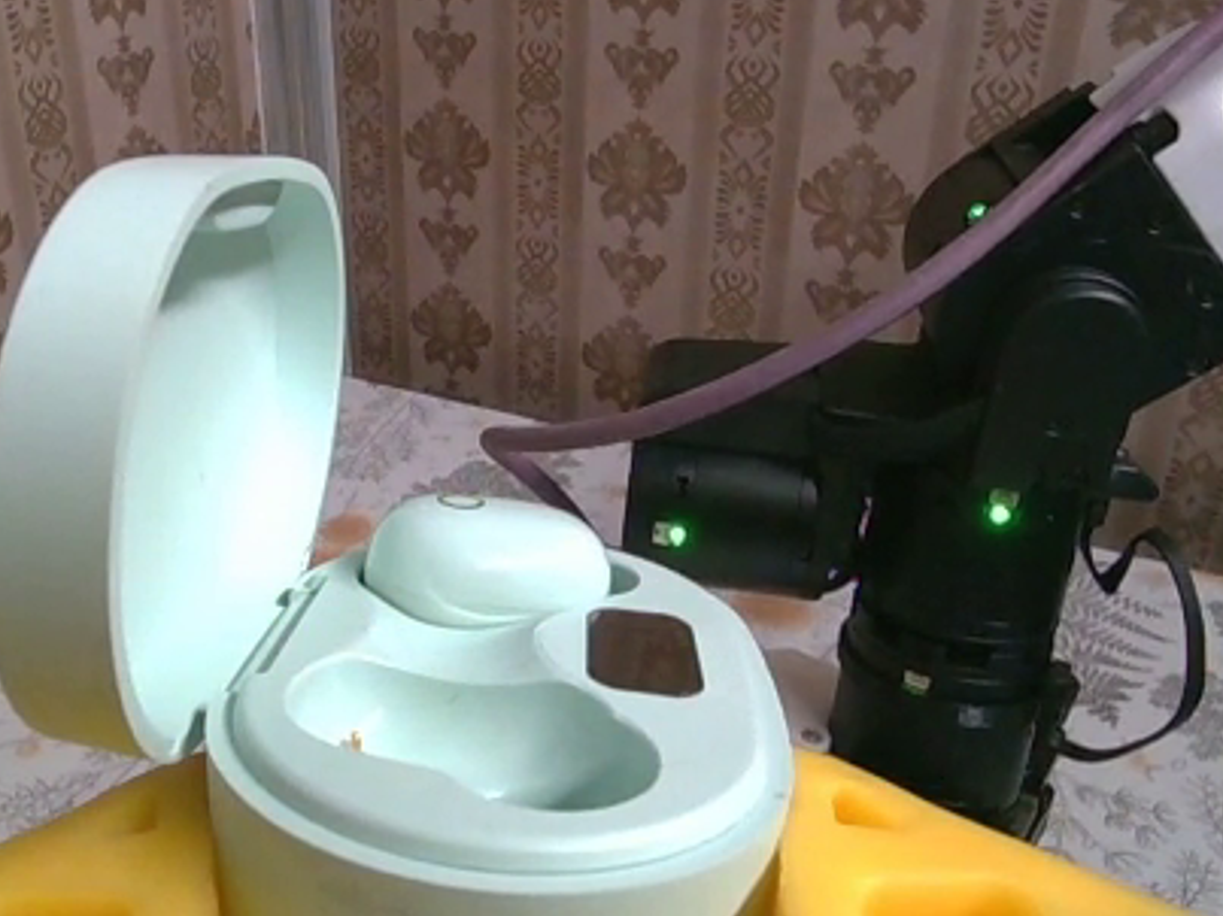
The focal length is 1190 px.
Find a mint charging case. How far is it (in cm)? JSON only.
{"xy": [499, 835], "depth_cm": 6.9}
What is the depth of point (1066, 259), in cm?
28.3
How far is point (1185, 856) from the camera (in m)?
0.459
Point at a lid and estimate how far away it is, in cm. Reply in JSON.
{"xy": [168, 374], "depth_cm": 10.1}
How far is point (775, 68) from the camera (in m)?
0.701
